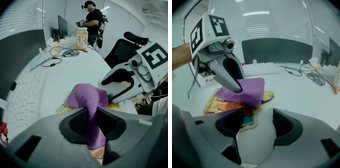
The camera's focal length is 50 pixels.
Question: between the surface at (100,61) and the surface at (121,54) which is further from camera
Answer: the surface at (121,54)

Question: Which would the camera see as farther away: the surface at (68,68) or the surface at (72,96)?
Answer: the surface at (68,68)

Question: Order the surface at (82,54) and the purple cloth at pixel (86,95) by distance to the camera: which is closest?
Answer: the purple cloth at pixel (86,95)

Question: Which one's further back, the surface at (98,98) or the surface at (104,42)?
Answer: the surface at (104,42)

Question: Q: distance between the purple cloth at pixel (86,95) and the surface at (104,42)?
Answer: 2396 mm

